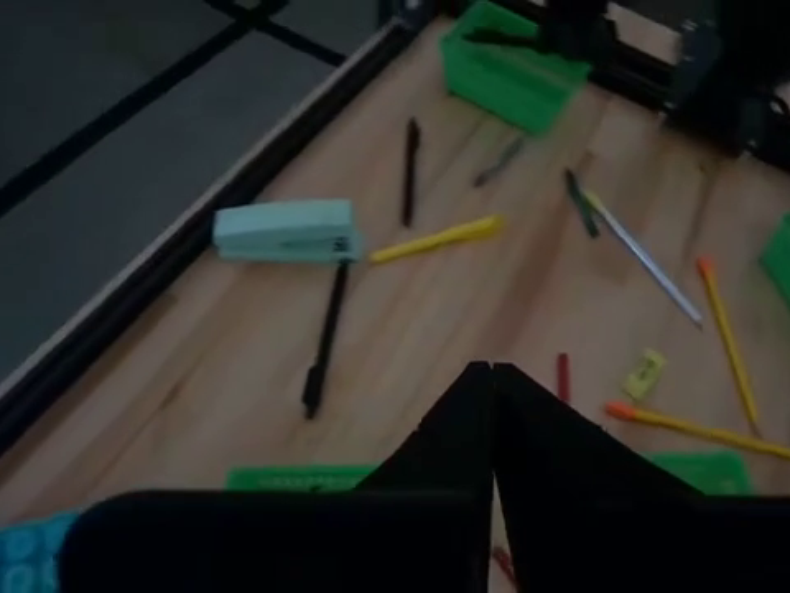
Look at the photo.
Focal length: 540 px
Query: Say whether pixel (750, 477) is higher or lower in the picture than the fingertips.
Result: lower
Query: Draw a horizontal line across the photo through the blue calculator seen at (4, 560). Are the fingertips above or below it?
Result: above
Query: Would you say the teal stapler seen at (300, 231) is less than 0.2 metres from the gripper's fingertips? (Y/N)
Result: N
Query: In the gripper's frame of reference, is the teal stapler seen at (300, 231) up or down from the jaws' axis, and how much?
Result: down: 0.040 metres
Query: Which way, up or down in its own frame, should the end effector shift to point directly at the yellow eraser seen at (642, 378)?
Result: down
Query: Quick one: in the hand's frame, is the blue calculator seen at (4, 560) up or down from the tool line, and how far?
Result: down: 0.194 metres
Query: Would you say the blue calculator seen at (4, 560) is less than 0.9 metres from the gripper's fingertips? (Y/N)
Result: Y
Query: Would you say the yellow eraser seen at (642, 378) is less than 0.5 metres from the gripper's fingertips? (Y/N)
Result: Y
